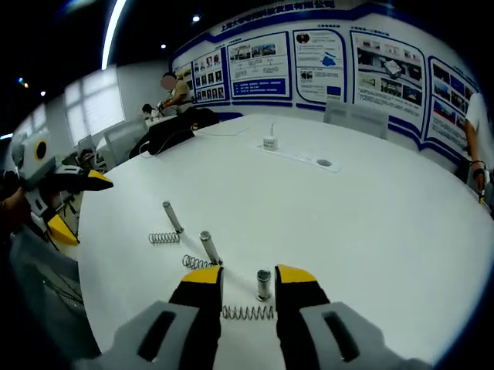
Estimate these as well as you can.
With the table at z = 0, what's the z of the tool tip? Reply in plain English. The fingertips are 6.1 centimetres off the table.
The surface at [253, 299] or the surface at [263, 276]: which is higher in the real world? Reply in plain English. Of the surface at [253, 299] and the surface at [263, 276], the surface at [263, 276] is higher.
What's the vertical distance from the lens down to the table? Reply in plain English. The camera is 18.3 centimetres above the table.
